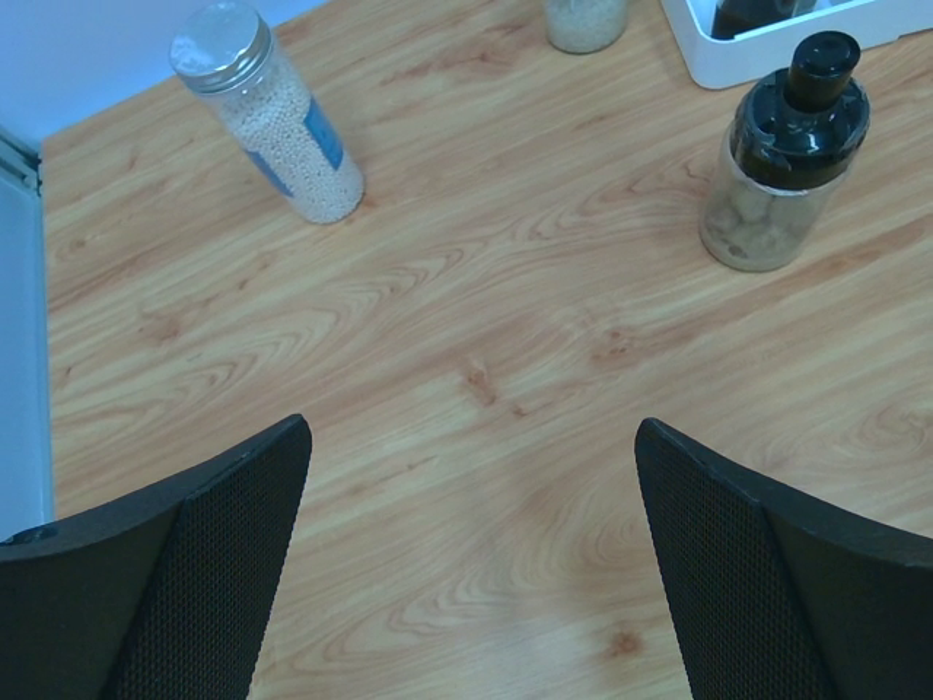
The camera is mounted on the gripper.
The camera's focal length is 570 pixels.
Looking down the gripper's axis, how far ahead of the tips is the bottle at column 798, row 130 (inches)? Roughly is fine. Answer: Close to 7 in.
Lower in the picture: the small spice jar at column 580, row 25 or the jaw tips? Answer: The jaw tips are lower in the picture.
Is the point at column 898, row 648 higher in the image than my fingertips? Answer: No.
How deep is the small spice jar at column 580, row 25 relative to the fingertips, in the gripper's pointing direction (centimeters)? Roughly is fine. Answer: 38 cm in the pointing direction.
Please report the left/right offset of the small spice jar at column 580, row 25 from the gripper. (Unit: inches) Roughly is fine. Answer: Around 3 in right.
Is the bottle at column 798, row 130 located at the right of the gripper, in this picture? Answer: Yes.
